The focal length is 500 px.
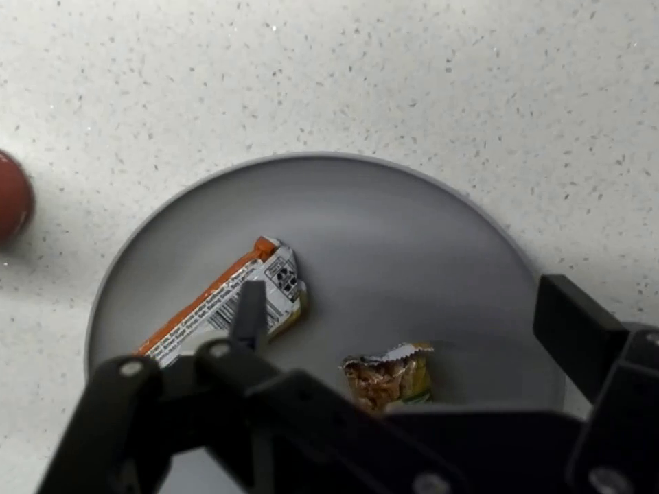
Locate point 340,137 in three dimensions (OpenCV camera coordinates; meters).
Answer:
(0.005, -0.057, 0.262)

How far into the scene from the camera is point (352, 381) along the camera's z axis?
0.871ft

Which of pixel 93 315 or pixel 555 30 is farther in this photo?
pixel 93 315

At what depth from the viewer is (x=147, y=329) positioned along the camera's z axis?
28.7 cm

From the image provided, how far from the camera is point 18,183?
0.259 metres

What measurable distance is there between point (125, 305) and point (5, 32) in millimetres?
156

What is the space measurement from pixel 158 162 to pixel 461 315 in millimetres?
186

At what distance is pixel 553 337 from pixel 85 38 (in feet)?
0.836

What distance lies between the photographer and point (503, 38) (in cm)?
24.9

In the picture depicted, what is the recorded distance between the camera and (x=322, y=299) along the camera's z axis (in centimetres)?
28.2

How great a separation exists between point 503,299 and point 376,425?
0.693 ft

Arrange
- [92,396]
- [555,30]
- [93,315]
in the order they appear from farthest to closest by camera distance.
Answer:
[93,315]
[555,30]
[92,396]

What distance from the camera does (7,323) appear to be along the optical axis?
29.2 cm

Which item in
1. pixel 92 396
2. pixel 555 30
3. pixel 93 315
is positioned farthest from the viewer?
pixel 93 315

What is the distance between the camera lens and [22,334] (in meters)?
0.294

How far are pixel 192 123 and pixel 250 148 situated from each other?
3.3 centimetres

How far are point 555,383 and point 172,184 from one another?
0.237 metres

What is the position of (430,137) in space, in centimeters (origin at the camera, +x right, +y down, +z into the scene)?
(5.2, -5.7, 26.1)

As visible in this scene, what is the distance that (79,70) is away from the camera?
0.256m

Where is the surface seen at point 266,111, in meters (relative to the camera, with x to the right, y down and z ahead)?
(-0.033, -0.071, 0.259)

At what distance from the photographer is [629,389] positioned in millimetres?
91

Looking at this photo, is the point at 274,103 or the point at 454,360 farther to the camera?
the point at 454,360
